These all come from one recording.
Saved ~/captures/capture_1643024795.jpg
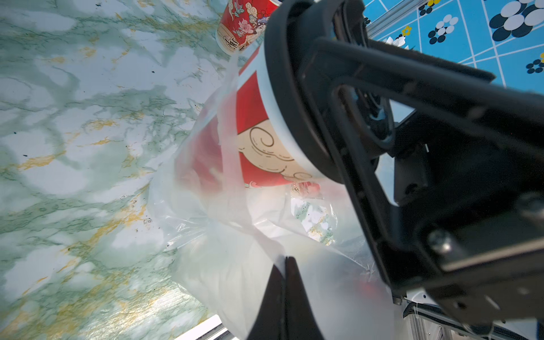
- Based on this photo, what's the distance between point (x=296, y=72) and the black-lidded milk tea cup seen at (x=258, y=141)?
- roughly 3.9 centimeters
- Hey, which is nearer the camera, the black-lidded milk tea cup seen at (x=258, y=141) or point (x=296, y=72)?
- Should be point (x=296, y=72).
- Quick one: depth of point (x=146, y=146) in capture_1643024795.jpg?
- I'd say 27.8 centimeters.
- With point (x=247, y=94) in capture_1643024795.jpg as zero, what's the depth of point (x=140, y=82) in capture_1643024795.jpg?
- 18.6 centimeters farther.
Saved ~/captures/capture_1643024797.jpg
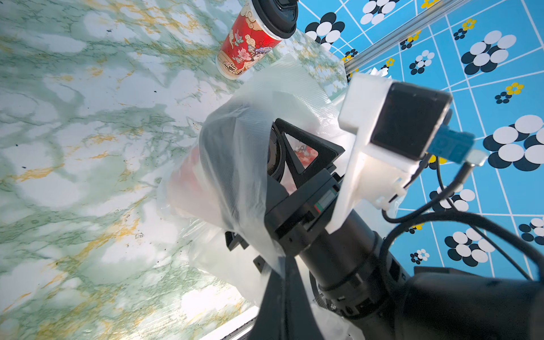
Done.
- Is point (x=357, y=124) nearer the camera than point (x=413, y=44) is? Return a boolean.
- True
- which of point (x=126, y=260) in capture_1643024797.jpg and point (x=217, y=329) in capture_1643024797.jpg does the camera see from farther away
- Point (x=217, y=329) in capture_1643024797.jpg is the farther one.
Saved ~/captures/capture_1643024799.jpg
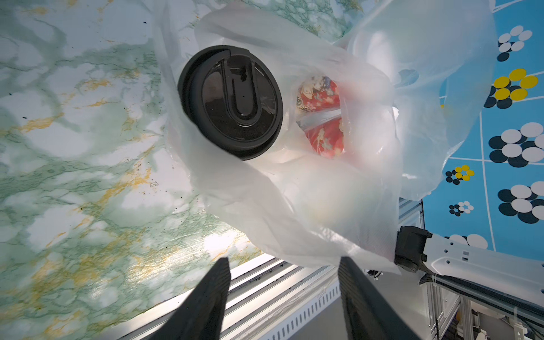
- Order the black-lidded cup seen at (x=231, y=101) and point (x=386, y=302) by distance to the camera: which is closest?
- It looks like point (x=386, y=302) is nearer.
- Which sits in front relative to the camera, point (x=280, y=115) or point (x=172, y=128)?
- The closer one is point (x=280, y=115).
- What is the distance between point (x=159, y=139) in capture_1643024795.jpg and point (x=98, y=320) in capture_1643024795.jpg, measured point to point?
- Around 21.9 centimeters, point to point.
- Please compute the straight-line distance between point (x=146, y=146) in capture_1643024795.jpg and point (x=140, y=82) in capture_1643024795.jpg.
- roughly 9.2 centimeters
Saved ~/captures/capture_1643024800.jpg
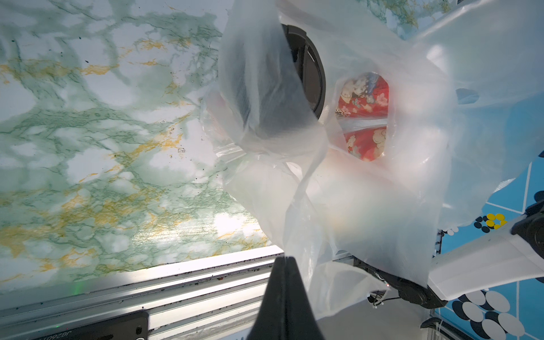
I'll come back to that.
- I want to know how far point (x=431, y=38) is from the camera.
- I'd estimate 22.7 centimeters.
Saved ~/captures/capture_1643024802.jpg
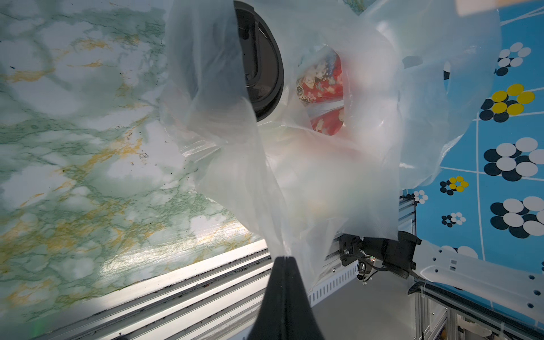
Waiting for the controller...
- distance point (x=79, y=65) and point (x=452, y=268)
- approx 62.5 centimeters
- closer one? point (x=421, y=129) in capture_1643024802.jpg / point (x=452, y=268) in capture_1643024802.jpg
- Point (x=421, y=129) in capture_1643024802.jpg is closer.
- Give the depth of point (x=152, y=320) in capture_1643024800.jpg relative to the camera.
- Maybe 27.6 centimeters.
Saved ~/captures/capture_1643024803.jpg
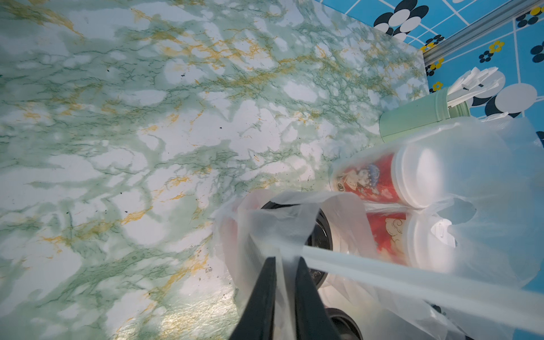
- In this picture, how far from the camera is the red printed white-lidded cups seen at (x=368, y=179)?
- Maybe 33.0 centimeters.
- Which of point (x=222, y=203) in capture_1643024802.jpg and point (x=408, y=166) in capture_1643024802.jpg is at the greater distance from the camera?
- Point (x=222, y=203) in capture_1643024802.jpg, it's more distant.
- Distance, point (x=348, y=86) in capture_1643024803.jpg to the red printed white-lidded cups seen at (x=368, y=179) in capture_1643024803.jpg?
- Looks like 26.7 centimeters.
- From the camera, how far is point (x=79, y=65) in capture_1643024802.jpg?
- Its depth is about 22.3 centimeters.
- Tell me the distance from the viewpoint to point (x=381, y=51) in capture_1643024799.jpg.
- The depth is 24.0 centimeters.
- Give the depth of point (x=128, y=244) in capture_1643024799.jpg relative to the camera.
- Looks like 25.2 centimeters.
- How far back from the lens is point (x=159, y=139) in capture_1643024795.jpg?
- Estimated at 29.0 centimeters.
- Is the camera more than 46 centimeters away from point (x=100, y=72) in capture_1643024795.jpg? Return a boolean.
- False
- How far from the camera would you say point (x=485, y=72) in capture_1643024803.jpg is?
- Estimated at 38.6 centimeters.
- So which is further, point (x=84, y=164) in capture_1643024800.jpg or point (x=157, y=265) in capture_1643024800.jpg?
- Point (x=157, y=265) in capture_1643024800.jpg is farther.
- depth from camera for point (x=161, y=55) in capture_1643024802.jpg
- It's 26.7 centimeters away.
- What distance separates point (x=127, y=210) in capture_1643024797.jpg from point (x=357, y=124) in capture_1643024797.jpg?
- Close to 31.1 centimeters.
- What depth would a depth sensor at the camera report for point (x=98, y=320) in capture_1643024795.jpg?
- That's 22.4 centimeters.
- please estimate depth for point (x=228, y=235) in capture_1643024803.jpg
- It's about 31.0 centimeters away.
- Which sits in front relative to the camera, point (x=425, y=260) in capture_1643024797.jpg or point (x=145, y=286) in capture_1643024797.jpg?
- It's point (x=145, y=286) in capture_1643024797.jpg.
